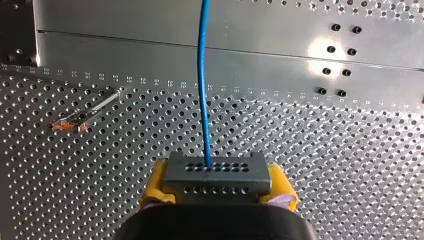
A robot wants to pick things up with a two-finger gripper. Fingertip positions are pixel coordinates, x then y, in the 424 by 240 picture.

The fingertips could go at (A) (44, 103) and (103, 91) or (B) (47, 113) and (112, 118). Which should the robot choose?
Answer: B

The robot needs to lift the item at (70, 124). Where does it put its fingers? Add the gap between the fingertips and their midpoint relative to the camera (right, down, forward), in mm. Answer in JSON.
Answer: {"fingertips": [[48, 125], [111, 113]], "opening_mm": 71, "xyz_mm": [-144, -10, 326]}

